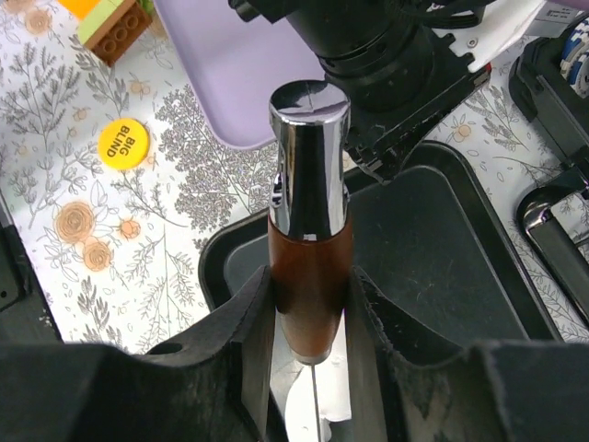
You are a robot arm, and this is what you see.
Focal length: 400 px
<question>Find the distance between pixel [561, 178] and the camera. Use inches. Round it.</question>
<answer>11 in.</answer>
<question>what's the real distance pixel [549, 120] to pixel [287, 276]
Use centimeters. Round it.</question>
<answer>29 cm.</answer>
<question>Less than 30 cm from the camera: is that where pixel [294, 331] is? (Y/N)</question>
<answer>Y.</answer>
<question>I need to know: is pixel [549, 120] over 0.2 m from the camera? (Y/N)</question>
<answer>Y.</answer>
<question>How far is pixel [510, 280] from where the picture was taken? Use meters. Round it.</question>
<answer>0.31 m.</answer>
